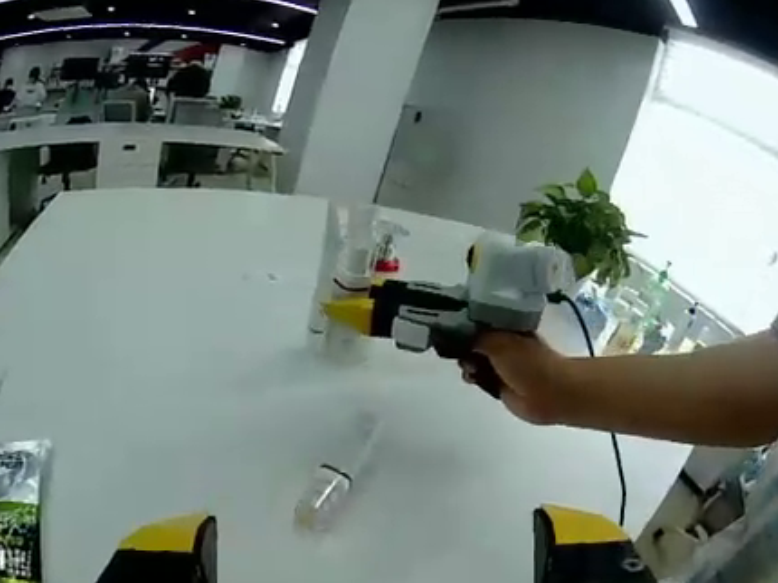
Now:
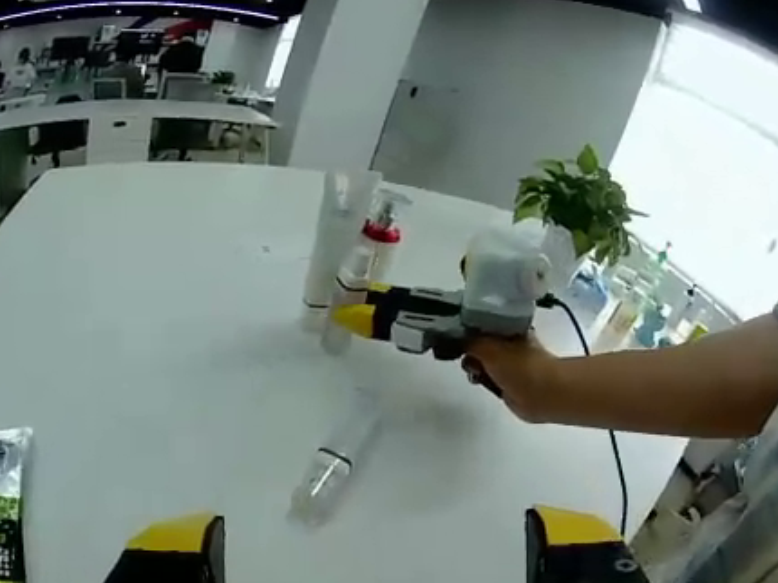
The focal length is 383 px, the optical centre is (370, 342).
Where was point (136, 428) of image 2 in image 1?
[149, 442]
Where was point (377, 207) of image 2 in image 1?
[376, 239]
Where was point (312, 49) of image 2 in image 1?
[317, 74]
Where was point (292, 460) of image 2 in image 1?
[295, 474]
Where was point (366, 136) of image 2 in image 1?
[371, 162]
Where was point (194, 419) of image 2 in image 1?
[204, 435]
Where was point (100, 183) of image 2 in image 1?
[112, 207]
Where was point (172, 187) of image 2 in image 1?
[182, 213]
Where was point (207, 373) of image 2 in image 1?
[216, 393]
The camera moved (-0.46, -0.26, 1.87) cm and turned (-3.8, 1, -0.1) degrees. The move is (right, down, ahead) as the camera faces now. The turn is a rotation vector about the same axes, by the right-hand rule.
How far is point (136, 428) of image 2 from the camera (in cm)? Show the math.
Same point in image 1: (149, 442)
Lens distortion: too large to triangulate
Depth ~ 25.8 cm
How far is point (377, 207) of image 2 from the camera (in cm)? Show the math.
Same point in image 1: (376, 239)
Lens distortion: small
Corrected for the turn = (376, 239) rotated by (3.8, -1, 0.1) degrees = (370, 211)
Disparity in x = 370 - 377 = -7 px, too small to triangulate
Depth ~ 37.5 cm
